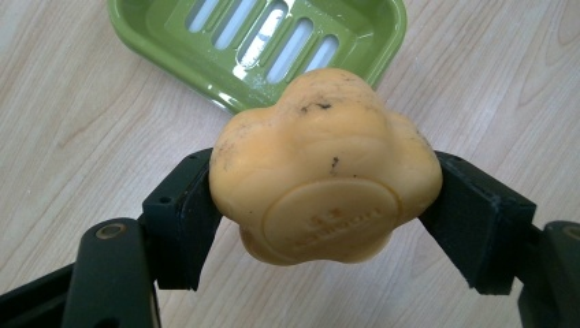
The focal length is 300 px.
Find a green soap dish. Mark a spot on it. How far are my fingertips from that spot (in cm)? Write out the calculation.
Where the fingertips would meet: pixel (316, 169), depth ~ 11.2 cm
Green soap dish: pixel (235, 45), depth ~ 16.4 cm
Ahead = object depth - fingertip depth = 16.4 - 11.2 = 5.2 cm
Right of the fingertips ~ -4.0 cm
Down from the fingertips ~ -6.7 cm
Total distance = sqrt(ahead**2 + right**2 + down**2) = sqrt(5.2**2 + (-4.0)**2 + (-6.7)**2) = 9.4 cm
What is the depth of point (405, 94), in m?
0.18
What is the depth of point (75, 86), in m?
0.17
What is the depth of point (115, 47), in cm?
16.9
